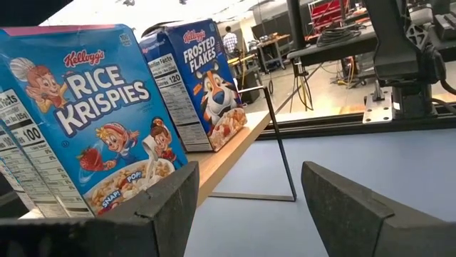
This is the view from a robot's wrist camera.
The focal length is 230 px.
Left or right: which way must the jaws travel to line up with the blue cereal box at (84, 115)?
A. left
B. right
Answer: A
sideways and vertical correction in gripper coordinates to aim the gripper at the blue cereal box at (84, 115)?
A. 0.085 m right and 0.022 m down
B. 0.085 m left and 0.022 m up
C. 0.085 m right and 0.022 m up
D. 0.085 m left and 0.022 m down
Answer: B
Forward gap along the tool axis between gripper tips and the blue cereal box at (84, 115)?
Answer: 0.017 m
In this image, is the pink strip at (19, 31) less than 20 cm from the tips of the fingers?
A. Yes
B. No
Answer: A
